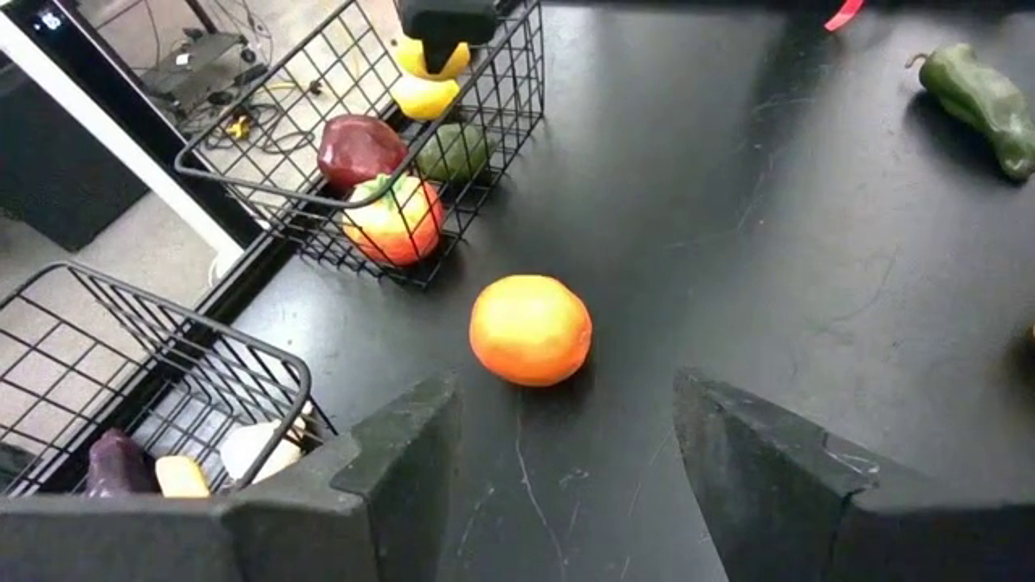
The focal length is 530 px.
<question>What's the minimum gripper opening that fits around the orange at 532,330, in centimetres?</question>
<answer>I'd put it at 7.6 centimetres.</answer>
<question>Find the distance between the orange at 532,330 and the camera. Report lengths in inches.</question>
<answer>Its depth is about 12.1 inches.</answer>
